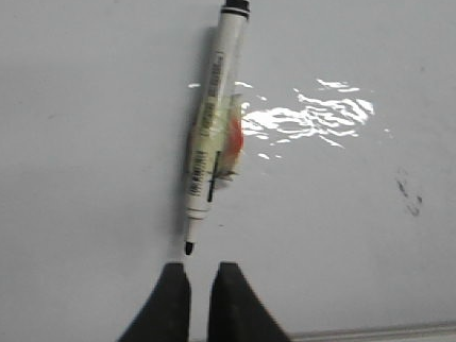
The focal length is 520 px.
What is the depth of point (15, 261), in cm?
28.7
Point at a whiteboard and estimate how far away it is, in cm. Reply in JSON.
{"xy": [34, 50], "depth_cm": 28.0}
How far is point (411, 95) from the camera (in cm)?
30.3
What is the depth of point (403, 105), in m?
0.30
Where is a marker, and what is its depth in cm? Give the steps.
Location: (212, 124)
Endpoints: (195, 123), (227, 129)
Span in the image = √((227 - 195)² + (129 - 123)²) = 33 px
Physical span ≈ 1.7 cm
Depth = focal length × physical span / span in the image = 520 × 1.7 / 33 = 26.8 cm
